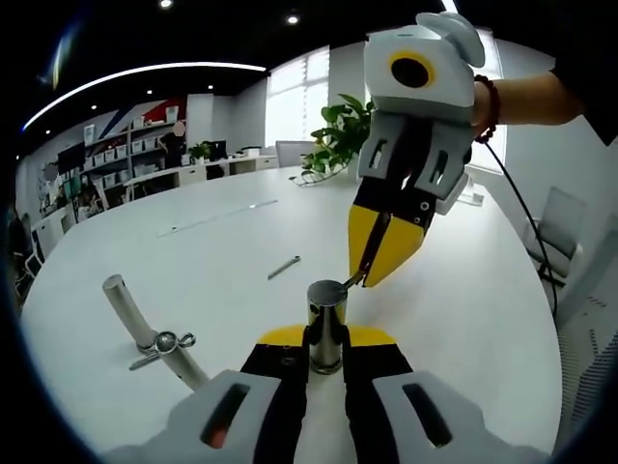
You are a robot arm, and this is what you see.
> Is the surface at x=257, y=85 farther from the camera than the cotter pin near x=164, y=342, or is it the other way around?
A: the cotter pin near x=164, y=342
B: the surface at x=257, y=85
B
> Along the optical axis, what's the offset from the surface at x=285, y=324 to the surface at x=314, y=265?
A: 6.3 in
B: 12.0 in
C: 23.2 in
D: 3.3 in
D
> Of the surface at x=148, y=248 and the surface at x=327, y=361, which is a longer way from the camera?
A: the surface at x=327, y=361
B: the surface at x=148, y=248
B
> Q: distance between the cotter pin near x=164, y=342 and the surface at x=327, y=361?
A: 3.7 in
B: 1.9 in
A
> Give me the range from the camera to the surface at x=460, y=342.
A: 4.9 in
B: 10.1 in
A
